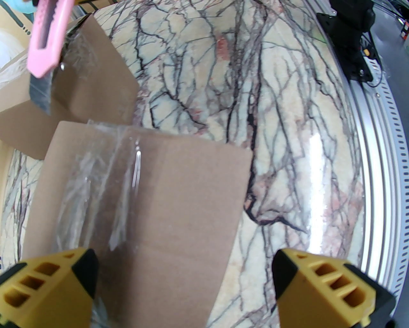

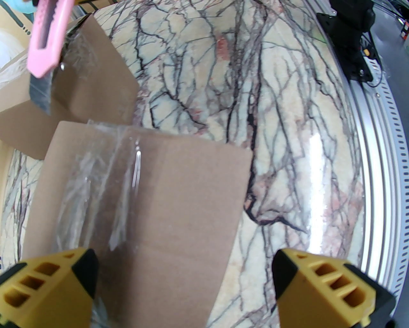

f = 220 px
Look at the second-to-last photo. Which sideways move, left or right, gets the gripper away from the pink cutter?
Right
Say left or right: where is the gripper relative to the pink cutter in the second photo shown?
Right
